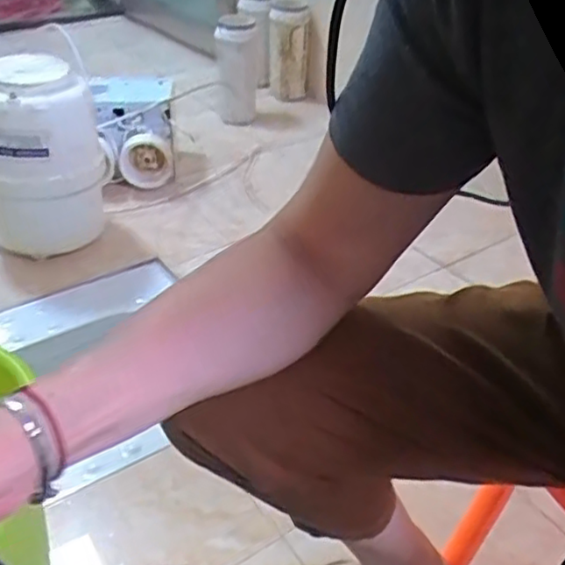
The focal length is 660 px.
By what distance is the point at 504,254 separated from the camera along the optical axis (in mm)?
1394

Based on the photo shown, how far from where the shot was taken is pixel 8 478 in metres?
0.292

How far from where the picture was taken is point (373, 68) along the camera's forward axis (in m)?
0.337

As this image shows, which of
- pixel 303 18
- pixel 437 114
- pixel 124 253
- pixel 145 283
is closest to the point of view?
pixel 437 114

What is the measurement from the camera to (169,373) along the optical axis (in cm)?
36.1

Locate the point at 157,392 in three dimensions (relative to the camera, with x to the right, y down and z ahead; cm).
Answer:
(-6.7, 5.9, 35.4)

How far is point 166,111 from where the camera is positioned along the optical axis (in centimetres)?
147.6

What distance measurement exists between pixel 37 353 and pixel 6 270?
198mm

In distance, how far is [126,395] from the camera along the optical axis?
34.3 cm

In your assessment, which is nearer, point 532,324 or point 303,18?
point 532,324

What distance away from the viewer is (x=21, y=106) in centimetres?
110.2

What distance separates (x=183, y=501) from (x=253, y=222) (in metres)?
0.831

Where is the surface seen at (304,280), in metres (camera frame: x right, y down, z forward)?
(0.014, -0.001, 0.415)

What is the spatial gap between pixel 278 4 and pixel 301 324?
1585 millimetres

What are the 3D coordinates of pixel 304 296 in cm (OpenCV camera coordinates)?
(1.4, 0.9, 41.4)

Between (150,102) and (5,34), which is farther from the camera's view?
(5,34)

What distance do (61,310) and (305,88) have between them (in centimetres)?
105.3

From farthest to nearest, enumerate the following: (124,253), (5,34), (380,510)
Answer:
(5,34) > (124,253) > (380,510)

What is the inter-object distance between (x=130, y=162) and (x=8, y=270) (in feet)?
1.246

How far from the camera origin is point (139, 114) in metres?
1.446

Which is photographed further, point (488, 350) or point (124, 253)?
point (124, 253)

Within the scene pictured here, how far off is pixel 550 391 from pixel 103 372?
328mm

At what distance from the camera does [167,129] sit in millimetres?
1486
